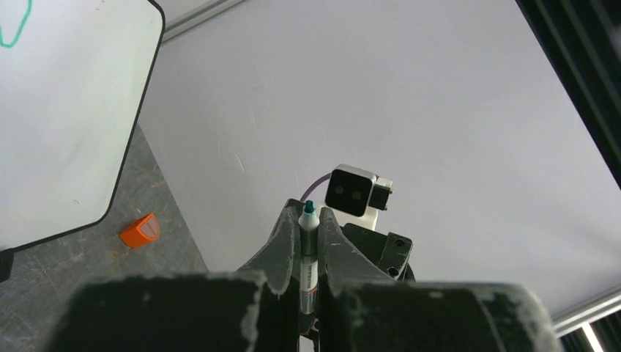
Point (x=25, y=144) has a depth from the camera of 28.2 cm.
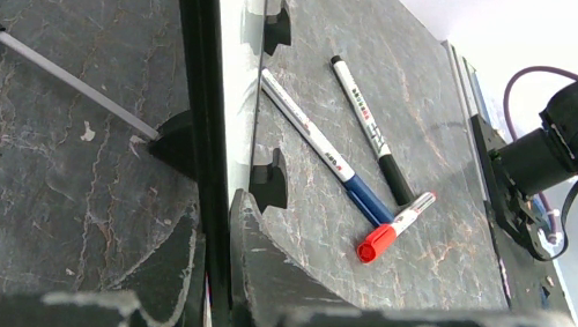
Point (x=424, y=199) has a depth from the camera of 40.8 cm.
